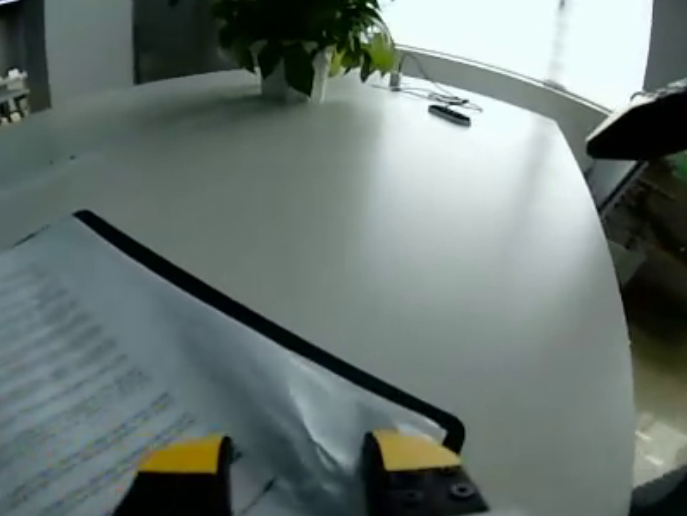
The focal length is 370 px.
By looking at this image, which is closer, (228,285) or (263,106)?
(228,285)

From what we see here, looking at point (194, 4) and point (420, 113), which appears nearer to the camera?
point (420, 113)

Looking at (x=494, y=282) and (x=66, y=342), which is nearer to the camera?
(x=66, y=342)

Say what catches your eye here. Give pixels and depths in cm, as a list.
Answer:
- potted plant (299, 21): 54.4 cm

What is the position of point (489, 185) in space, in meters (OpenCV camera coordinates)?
(0.175, -0.086, 0.404)

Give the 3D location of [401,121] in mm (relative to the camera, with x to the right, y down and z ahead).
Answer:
(109, -247, 625)

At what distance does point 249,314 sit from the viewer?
18.2 cm

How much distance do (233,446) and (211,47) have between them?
10.363 feet

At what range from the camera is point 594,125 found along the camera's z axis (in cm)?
163.6

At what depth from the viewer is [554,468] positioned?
0.124 metres

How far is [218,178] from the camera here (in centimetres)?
32.3

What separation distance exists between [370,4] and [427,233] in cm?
59.3

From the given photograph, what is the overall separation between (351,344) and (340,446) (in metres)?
0.064

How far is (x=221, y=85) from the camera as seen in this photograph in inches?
32.88

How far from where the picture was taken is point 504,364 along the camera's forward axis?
0.574ft

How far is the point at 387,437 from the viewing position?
0.332ft

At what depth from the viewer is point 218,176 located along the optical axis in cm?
32.6

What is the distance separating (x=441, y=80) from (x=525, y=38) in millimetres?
617
